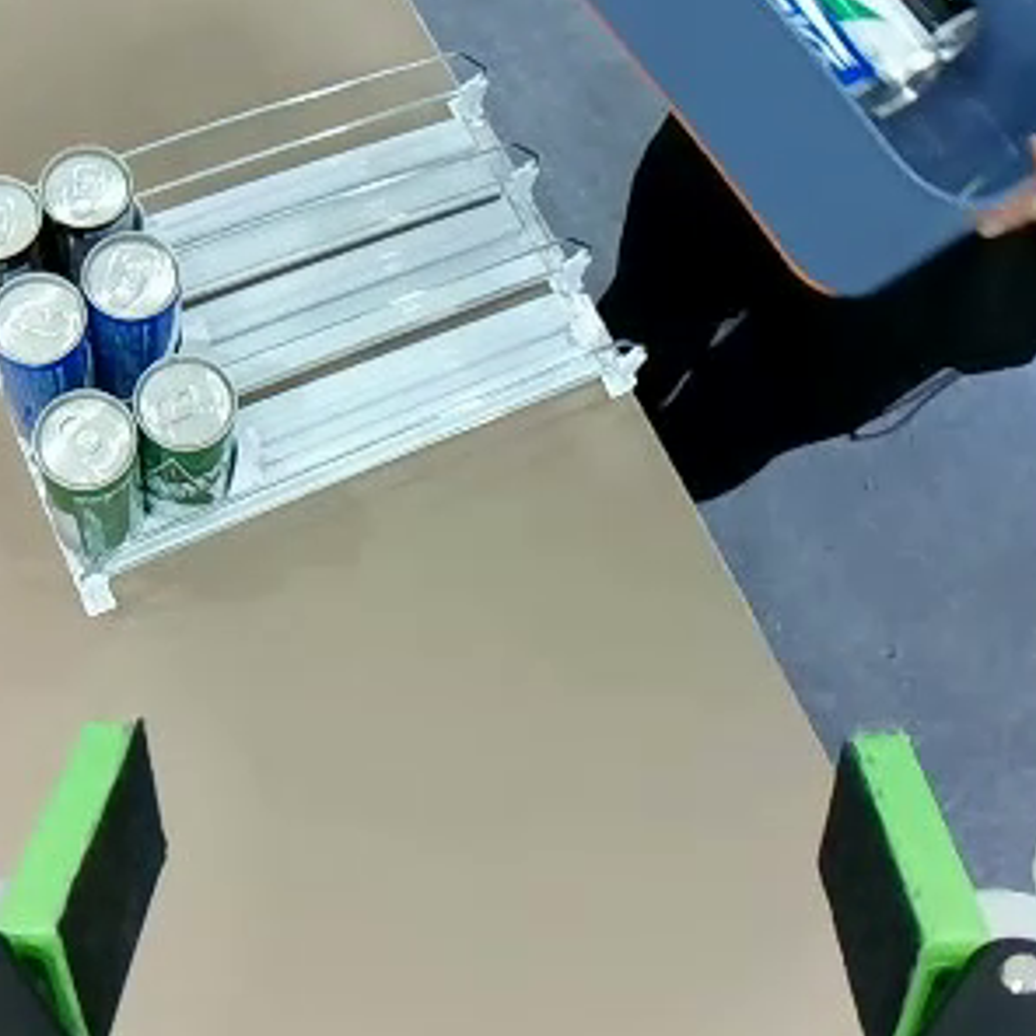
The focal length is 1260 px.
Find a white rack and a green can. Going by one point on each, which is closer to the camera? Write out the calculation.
White rack: pixel (383, 288), depth ≈ 81.5 cm
Green can: pixel (187, 404), depth ≈ 61.7 cm
Compare the depths: 61.7 < 81.5
Closer to the camera: green can
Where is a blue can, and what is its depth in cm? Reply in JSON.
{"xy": [40, 323], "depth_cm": 61.4}
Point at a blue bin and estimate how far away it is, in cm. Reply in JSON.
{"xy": [859, 201], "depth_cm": 57.8}
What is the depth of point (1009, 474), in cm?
196.3
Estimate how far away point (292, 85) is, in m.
0.86
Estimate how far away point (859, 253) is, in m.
0.60
